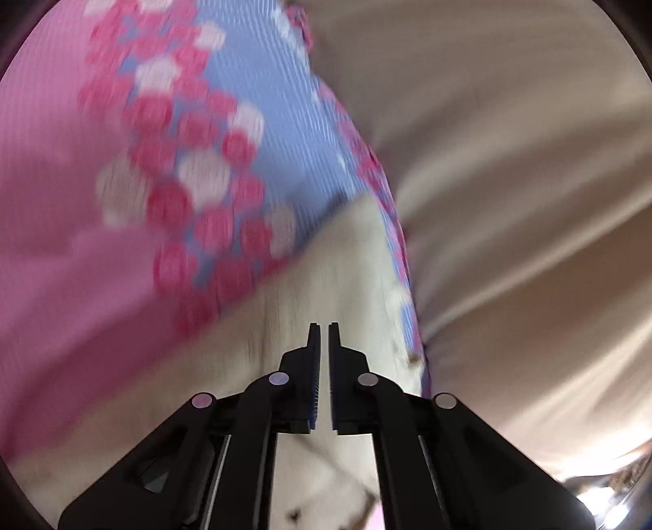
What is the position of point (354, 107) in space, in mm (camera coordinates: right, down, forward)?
(42, -224, 299)

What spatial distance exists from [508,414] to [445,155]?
45.7cm

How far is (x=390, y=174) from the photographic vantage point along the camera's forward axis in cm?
34.6

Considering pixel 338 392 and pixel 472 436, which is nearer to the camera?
pixel 472 436

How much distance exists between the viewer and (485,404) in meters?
0.352

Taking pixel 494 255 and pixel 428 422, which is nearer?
pixel 428 422

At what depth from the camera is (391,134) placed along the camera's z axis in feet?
0.999

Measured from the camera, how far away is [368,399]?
7.3 cm

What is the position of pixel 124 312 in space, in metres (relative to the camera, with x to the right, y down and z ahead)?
(-0.099, 0.022, 0.093)

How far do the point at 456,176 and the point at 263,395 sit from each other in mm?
344

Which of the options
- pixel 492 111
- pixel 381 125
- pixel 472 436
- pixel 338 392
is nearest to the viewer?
pixel 472 436

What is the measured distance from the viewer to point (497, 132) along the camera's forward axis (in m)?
0.225

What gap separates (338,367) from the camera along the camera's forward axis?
8.9 cm

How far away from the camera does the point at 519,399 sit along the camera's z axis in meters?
0.292

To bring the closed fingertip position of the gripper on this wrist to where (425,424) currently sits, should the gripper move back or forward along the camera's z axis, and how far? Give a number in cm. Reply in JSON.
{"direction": "back", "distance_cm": 6.8}

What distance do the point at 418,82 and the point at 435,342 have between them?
0.432 metres

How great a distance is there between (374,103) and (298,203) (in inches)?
8.18

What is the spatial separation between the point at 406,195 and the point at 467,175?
100 millimetres

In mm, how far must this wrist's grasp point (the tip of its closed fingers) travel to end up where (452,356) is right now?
391

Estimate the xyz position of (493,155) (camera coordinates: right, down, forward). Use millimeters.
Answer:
(218, -145, 246)

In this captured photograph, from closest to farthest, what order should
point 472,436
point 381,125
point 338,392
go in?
point 472,436
point 338,392
point 381,125

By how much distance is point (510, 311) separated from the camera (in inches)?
12.32

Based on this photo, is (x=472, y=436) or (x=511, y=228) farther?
(x=511, y=228)

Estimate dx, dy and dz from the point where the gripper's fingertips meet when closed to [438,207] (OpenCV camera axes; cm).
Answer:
(17.0, -12.4, 21.0)

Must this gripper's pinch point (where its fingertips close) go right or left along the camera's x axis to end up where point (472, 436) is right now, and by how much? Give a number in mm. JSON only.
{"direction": "right", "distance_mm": 42}

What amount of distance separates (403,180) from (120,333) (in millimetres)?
369

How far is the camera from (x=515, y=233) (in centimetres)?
27.9
